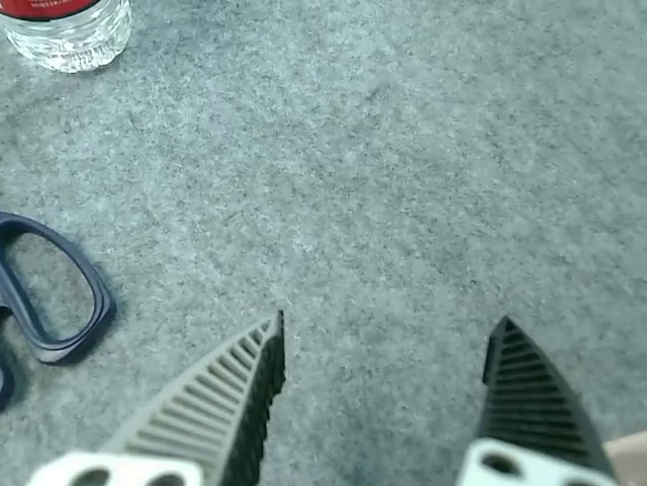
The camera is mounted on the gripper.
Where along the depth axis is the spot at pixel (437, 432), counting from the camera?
0.16 metres
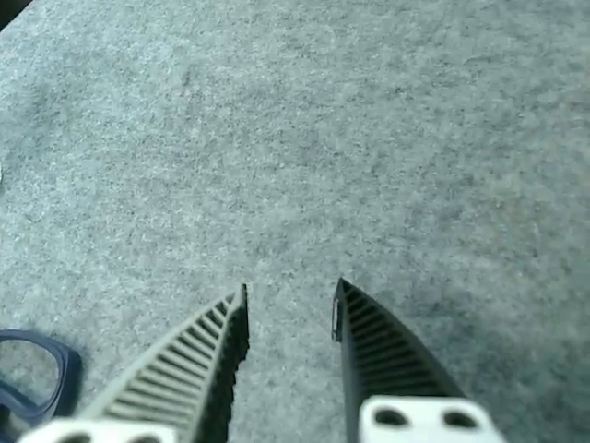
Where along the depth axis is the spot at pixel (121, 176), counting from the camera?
0.19 metres
